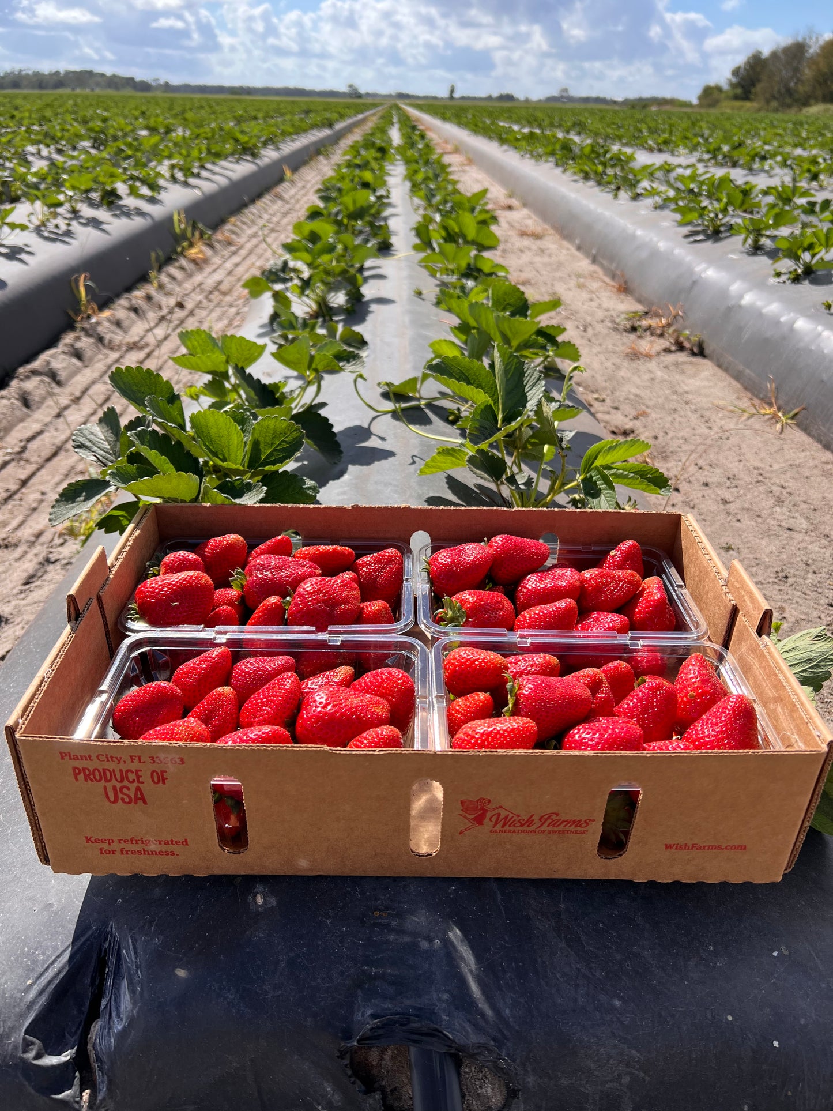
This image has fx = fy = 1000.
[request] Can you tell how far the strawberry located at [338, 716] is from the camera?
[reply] Maybe 54.0 centimeters.
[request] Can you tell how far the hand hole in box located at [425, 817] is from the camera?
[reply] Maybe 54.7 centimeters.
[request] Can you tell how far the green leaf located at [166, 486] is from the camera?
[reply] Maybe 69.4 centimeters.
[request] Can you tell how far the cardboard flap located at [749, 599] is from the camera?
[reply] Maybe 59.1 centimeters.
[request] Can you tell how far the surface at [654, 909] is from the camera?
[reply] Maybe 54.0 centimeters.
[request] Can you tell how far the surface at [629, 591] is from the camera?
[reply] Maybe 66.5 centimeters.
